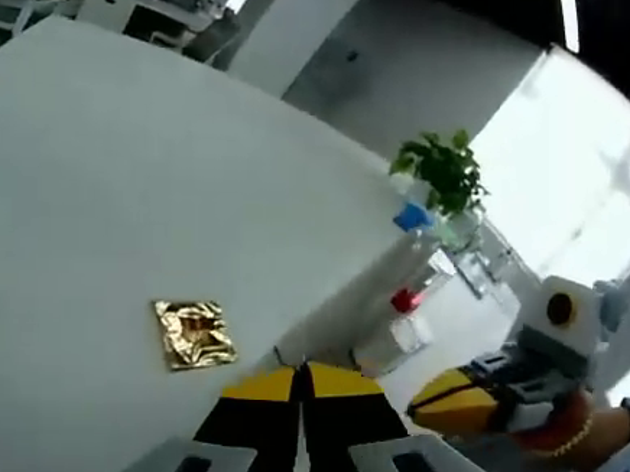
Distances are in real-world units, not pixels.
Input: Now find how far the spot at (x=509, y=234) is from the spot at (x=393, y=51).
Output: 220.9 cm
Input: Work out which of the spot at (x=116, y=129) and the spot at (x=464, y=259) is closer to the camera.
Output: The spot at (x=116, y=129)
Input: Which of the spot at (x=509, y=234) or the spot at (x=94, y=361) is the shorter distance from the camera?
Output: The spot at (x=94, y=361)
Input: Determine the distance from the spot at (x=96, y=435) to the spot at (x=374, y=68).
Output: 350.7 cm
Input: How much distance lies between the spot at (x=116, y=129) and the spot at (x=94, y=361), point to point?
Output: 33.1 cm
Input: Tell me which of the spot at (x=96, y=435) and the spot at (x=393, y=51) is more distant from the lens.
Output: The spot at (x=393, y=51)
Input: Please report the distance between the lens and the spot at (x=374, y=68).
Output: 293.6 cm
